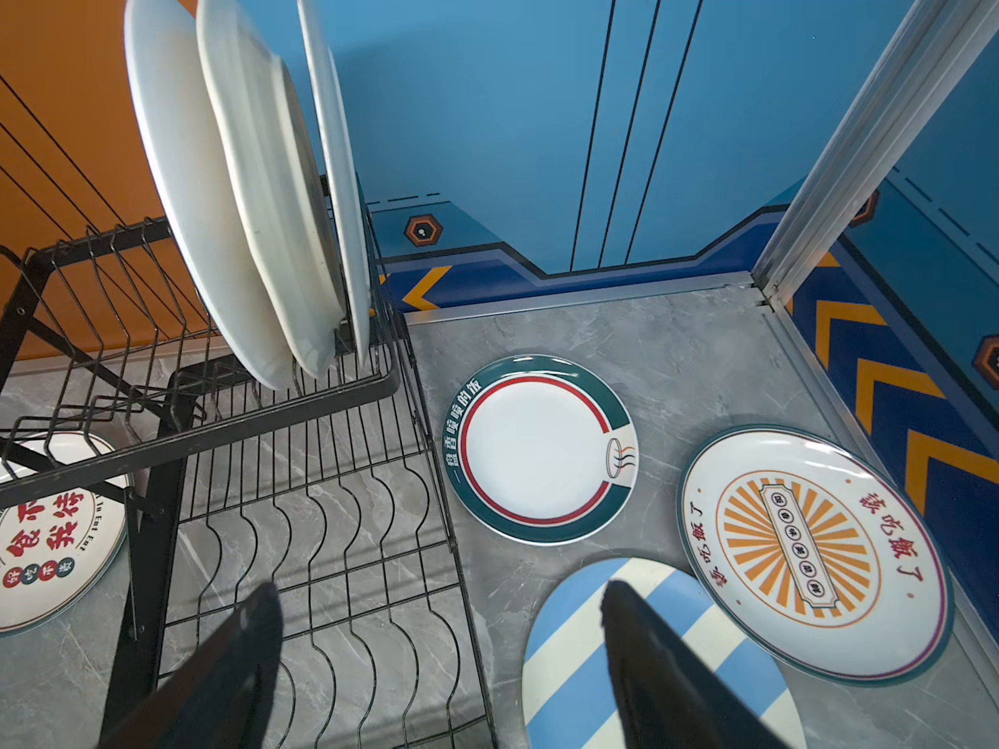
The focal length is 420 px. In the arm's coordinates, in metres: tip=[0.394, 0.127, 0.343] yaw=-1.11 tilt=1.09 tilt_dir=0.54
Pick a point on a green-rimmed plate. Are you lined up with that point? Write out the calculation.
Green-rimmed plate: at (537, 448)
Where the gripper would land if lowered vertically: (493, 658)
Offset right in the image ≈ 0.062 m
Offset up in the image ≈ 0.176 m
Image right, in the arm's axes = (cos(yaw), sin(yaw)) = (cos(-1.11), sin(-1.11)) = (0.445, -0.896)
Image up, in the arm's axes = (-sin(yaw), cos(yaw)) = (0.896, 0.445)
Move = offset right × image right + offset up × image up = 0.062 × (0.445, -0.896) + 0.176 × (0.896, 0.445) = (0.185, 0.023) m
Target = tip + move = (0.394, 0.127) + (0.185, 0.023) = (0.579, 0.150) m
Distance to move = √(0.185² + 0.023²) = 0.186 m
Lined up (within 0.02 m)? 0.186 ≥ 0.02, so no
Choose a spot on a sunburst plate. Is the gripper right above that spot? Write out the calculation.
Sunburst plate: at (797, 545)
Where the gripper would land if lowered vertically: (493, 658)
Offset right in the image ≈ 0.276 m
Offset up in the image ≈ 0.074 m
Image right, in the arm's axes = (cos(yaw), sin(yaw)) = (cos(-1.11), sin(-1.11)) = (0.445, -0.896)
Image up, in the arm's axes = (-sin(yaw), cos(yaw)) = (0.896, 0.445)
Move = offset right × image right + offset up × image up = 0.276 × (0.445, -0.896) + 0.074 × (0.896, 0.445) = (0.189, -0.214) m
Target = tip + move = (0.394, 0.127) + (0.189, -0.214) = (0.583, -0.087) m
Distance to move = √(0.189² + (-0.214)²) = 0.286 m
Lined up (within 0.02 m)? 0.286 ≥ 0.02, so no
